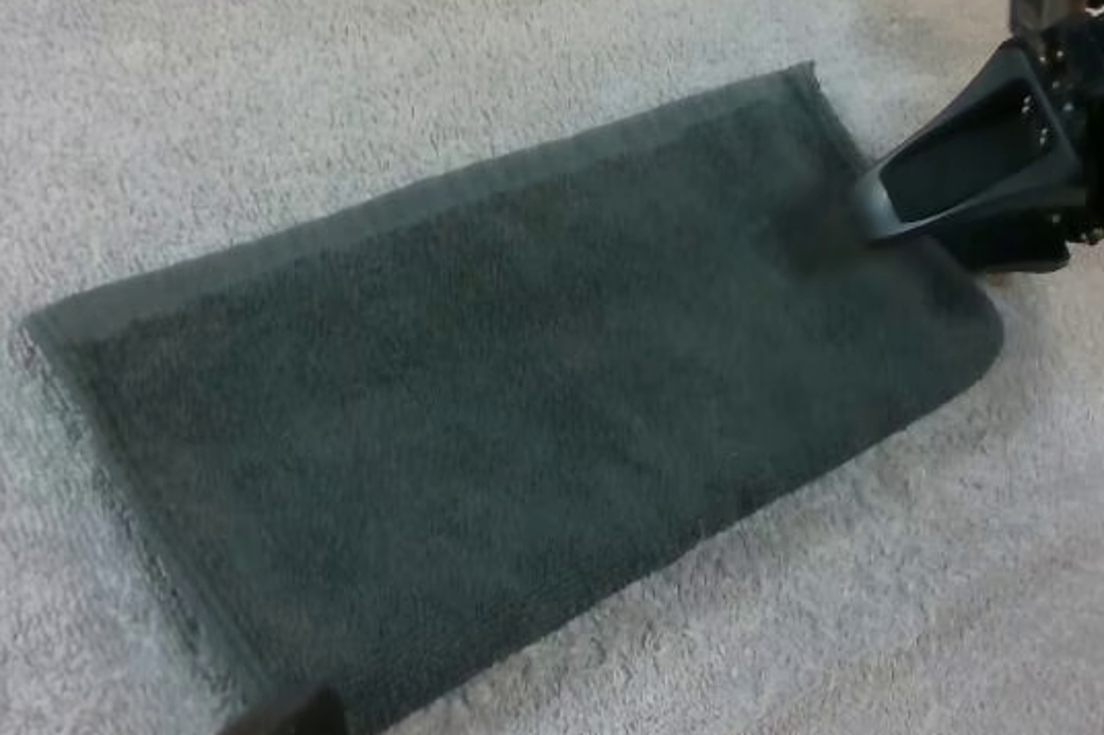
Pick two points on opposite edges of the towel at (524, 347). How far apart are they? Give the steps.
Physical size ~ 14.3 cm
Edge pixels: (438, 178), (642, 576)
Size in pixels = sqrt((642 - 438)**2 + (576 - 178)**2) = 447 px
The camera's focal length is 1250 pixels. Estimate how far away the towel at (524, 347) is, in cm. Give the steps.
Depth = focal length * physical size / size in pixels = 1250 * 14.3 / 447 = 40.0 cm
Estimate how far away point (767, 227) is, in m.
0.46
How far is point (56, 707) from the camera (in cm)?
29.6
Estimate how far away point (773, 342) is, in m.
0.44
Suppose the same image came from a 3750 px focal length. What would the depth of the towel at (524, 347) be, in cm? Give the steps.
Depth = focal length * physical size / size in pixels = 3750 * 14.3 / 447 = 120.0 cm
